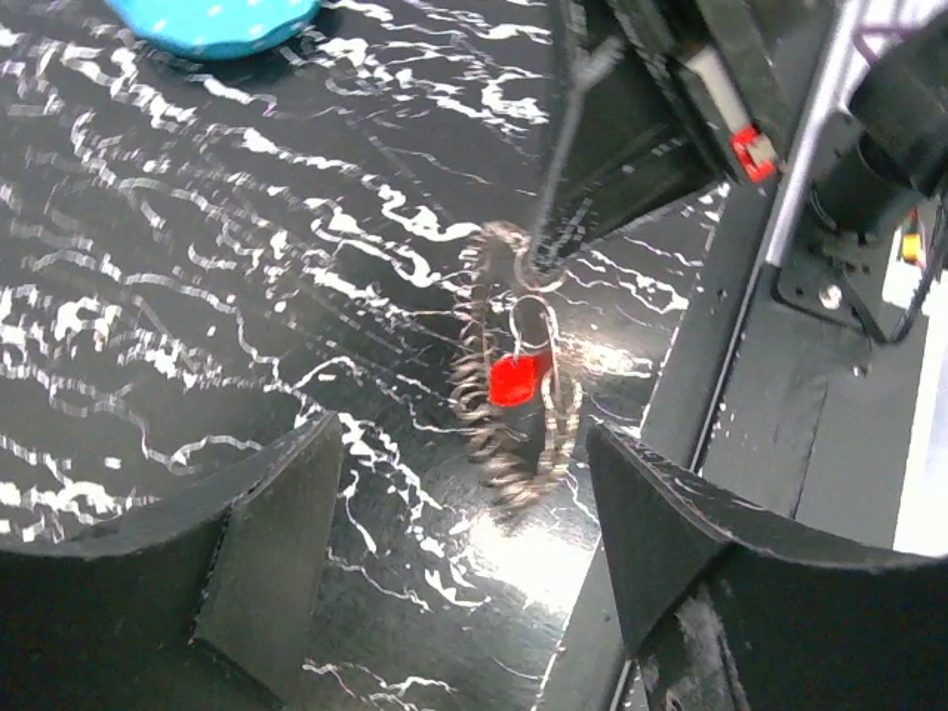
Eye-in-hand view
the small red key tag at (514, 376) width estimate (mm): 33
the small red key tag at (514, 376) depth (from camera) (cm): 38.2
